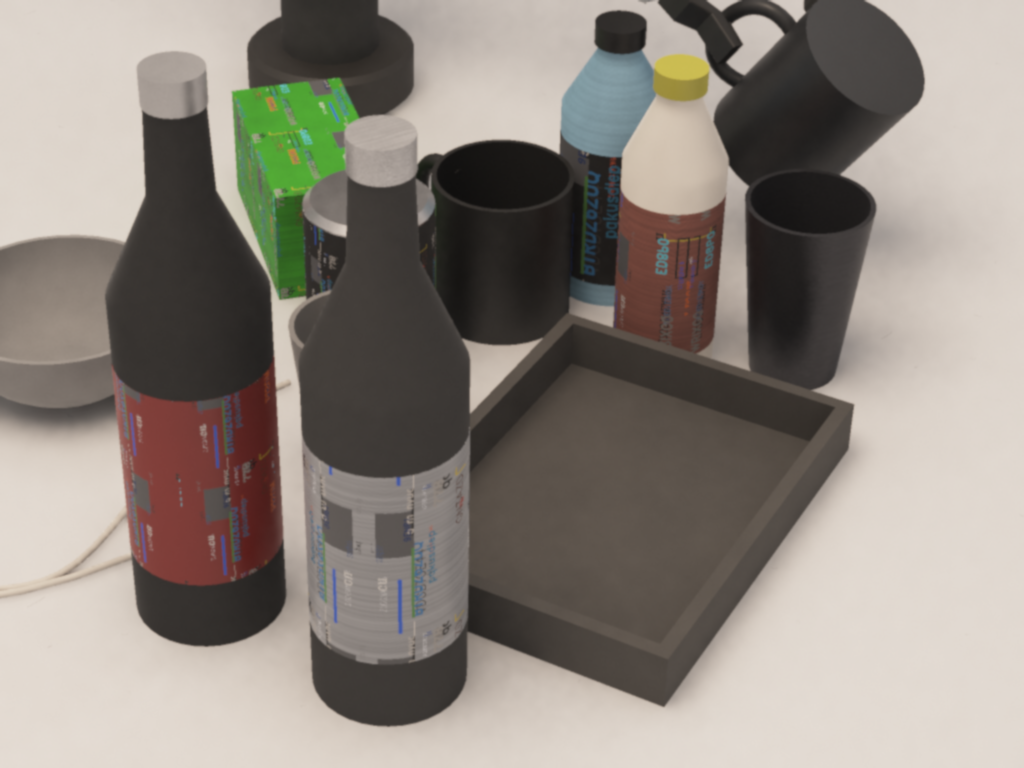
depth of the surface at (915, 730) ... 109 centimetres.
measured distance the surface at (669, 157) to the tray at (633, 500) ... 19 centimetres.
the mug at (501, 250) / the cup at (803, 271) distance ... 18 centimetres.
nearer of the surface at (576, 57) and the mug at (501, 250) ... The mug at (501, 250).
depth of the cup at (803, 271) ... 125 centimetres.
sensor-to-tray at (633, 500) distance ... 122 centimetres.
the surface at (592, 375) depth ... 131 centimetres.
farther from camera (the surface at (556, 727) vs the surface at (499, 104)) ... The surface at (499, 104).
